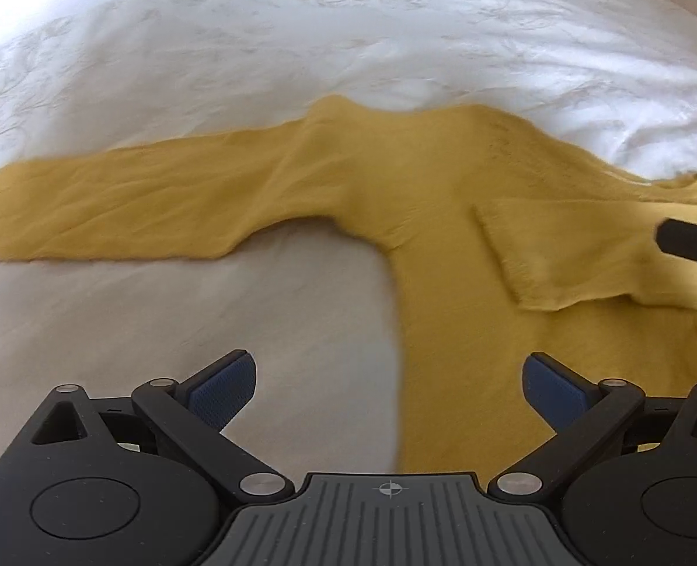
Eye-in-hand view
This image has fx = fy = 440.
Quick one: point 270,328 or point 560,72, which is farther out from the camera? point 560,72
What margin of depth does point 438,51 have over the mustard-yellow knit sweater seen at 442,193? Report lengths in inches. 4.9 inches
Depth reading at the white bedspread seen at 335,24? Report lengths in inches. 16.4 inches
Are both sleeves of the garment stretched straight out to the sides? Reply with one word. No
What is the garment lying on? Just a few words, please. A white, bed-like fabric cover
What is the Euclidean distance between the white bedspread seen at 335,24 and the mustard-yellow knit sweater seen at 442,193? Report lengths in inches. 11.1 inches
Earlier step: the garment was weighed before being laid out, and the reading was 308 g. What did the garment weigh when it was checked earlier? It weighed 308 g.
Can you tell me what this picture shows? A mustard-yellow long-sleeved top lies on white fabric with one sleeve stretched out and the other folded across its body, while a dark gripper's open fingers show at the bottom.
